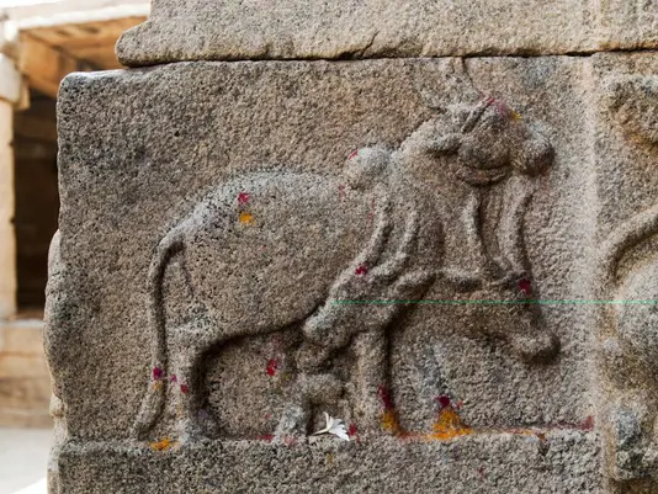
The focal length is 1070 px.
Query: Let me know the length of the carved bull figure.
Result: about 0.400 meters
